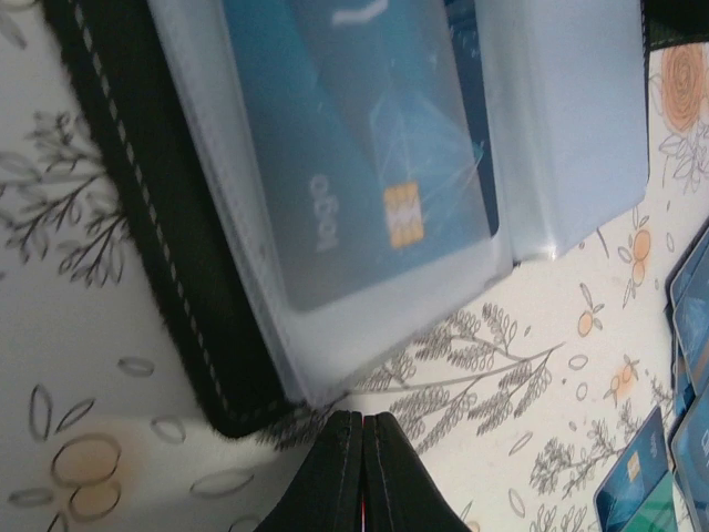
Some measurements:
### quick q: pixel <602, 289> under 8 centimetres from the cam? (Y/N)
N

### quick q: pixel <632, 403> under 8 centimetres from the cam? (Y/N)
N

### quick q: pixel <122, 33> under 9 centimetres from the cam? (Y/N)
Y

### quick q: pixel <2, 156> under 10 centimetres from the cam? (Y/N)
Y

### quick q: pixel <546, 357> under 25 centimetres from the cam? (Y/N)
Y

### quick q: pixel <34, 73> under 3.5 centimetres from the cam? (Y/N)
N

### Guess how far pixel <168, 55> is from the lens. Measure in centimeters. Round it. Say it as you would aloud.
Six centimetres

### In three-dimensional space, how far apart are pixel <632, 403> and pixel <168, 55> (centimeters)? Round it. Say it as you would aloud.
Nineteen centimetres

